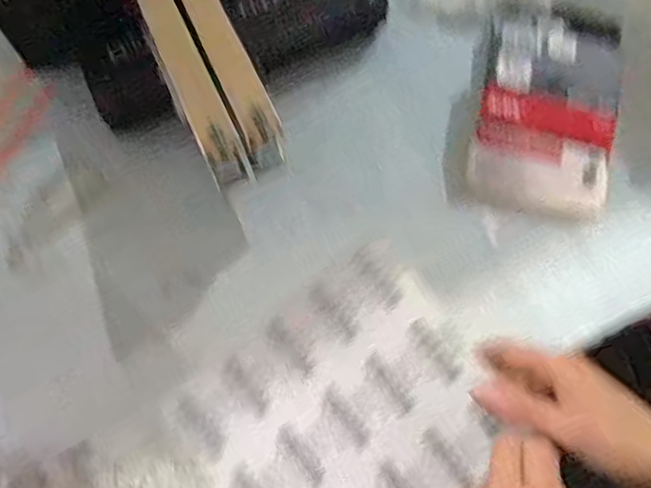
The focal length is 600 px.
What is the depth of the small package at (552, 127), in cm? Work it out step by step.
Edges: (561, 7), (531, 213)
True size ≈ 17.0 cm
Size in the image = √((561 - 531)² + (213 - 7)²) = 208 px
Depth = focal length × true size / size in the image = 600 × 17.0 / 208 = 49.0 cm
